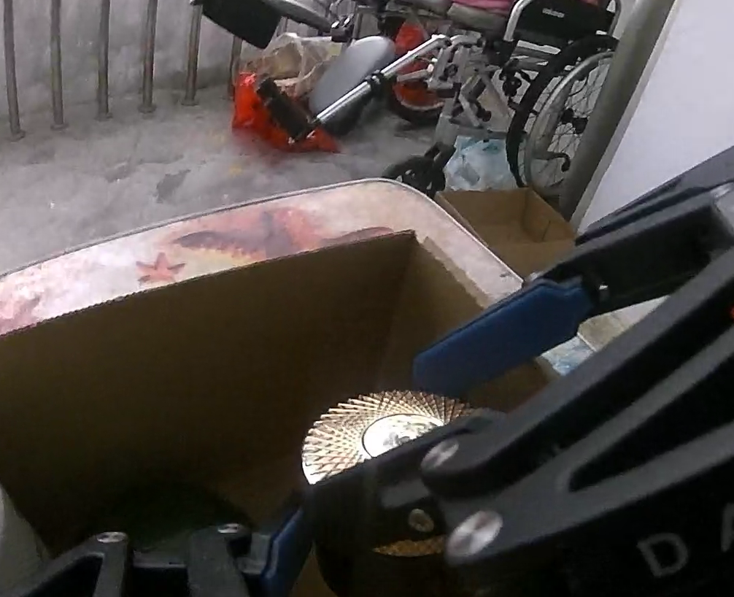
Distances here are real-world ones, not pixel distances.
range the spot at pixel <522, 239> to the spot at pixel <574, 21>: 1.9 ft
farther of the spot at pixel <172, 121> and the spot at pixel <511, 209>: the spot at pixel <172, 121>
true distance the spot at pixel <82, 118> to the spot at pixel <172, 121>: 1.0 ft
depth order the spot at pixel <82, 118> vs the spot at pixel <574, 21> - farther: the spot at pixel <82, 118>
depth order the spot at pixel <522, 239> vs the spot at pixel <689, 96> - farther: the spot at pixel <522, 239>
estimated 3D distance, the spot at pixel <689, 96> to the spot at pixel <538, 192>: 1.9 ft
